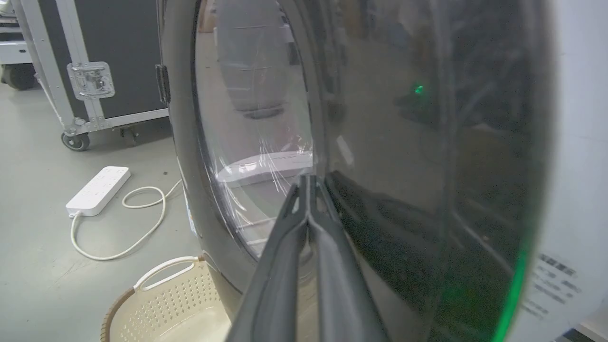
I want to know how far the black wheeled case is from the camera. Use centimeters. 82 centimetres
